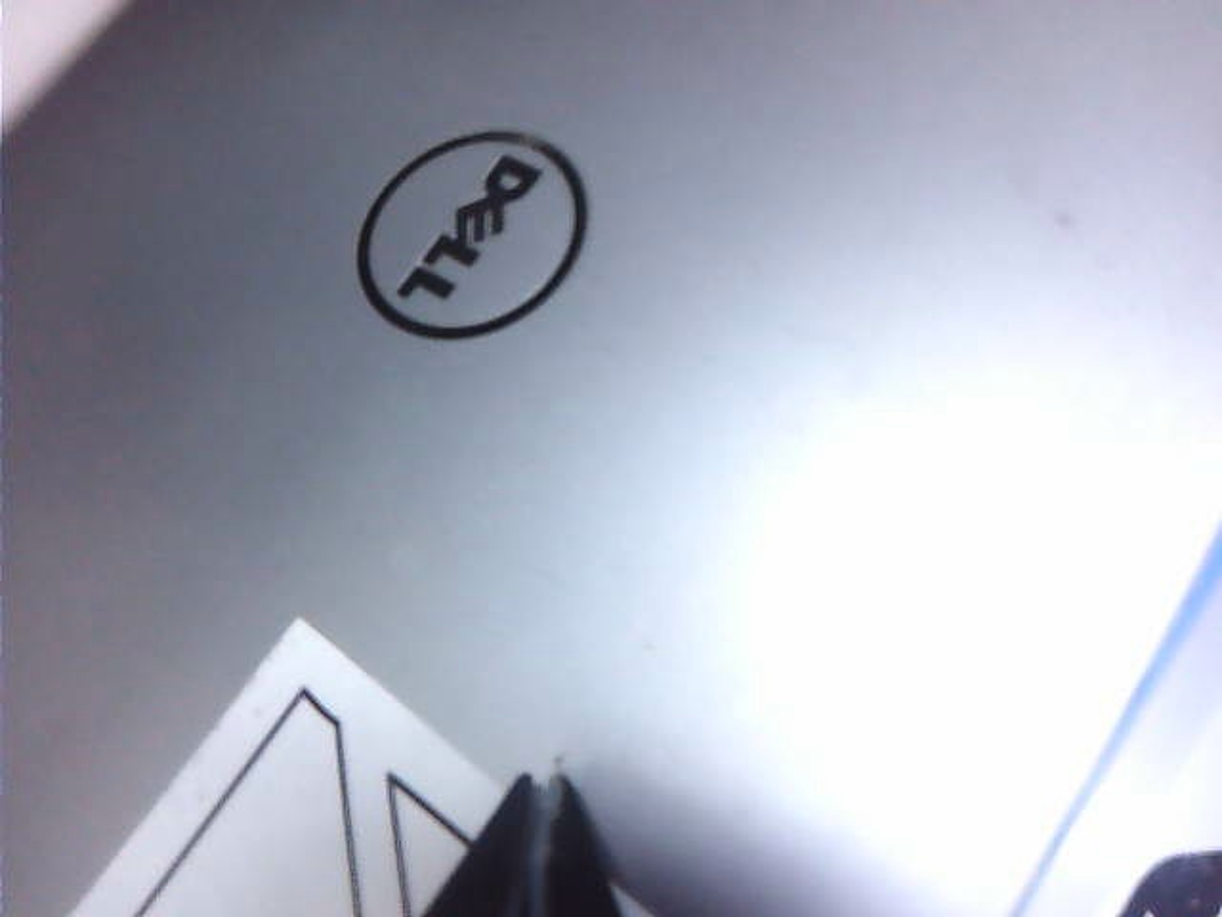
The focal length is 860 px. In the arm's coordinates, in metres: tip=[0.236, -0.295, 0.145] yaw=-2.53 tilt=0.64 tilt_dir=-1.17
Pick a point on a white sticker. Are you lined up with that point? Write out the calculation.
White sticker: at (270, 801)
Going straight down, the gripper lands at: (531, 764)
Gap right in the picture ≈ -0.035 m
Gap up in the picture ≈ -0.007 m
Picture right, in the arm's axes = (cos(yaw), sin(yaw)) = (cos(-2.53), sin(-2.53)) = (-0.819, -0.574)
Picture up, in the arm's axes = (-sin(yaw), cos(yaw)) = (0.574, -0.819)
Move = gap right × picture right + gap up × picture up = -0.035 × (-0.819, -0.574) + (-0.007) × (0.574, -0.819) = (0.025, 0.026) m
Target = tip + move = (0.236, -0.295) + (0.025, 0.026) = (0.261, -0.269) m
Distance to move = √(0.025² + 0.026²) = 0.036 m
Lined up (within 0.02 m)? 0.036 ≥ 0.02, so no
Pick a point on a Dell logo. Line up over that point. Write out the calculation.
Dell logo: at (472, 234)
Going straight down, the gripper lands at: (531, 764)
Gap right in the picture ≈ -0.012 m
Gap up in the picture ≈ 0.084 m
Picture right, in the arm's axes = (cos(yaw), sin(yaw)) = (cos(-2.53), sin(-2.53)) = (-0.819, -0.574)
Picture up, in the arm's axes = (-sin(yaw), cos(yaw)) = (0.574, -0.819)
Move = gap right × picture right + gap up × picture up = -0.012 × (-0.819, -0.574) + 0.084 × (0.574, -0.819) = (0.058, -0.062) m
Target = tip + move = (0.236, -0.295) + (0.058, -0.062) = (0.294, -0.357) m
Distance to move = √(0.058² + (-0.062)²) = 0.085 m
Lined up to begin with (within 0.02 m)? 0.085 ≥ 0.02, so no
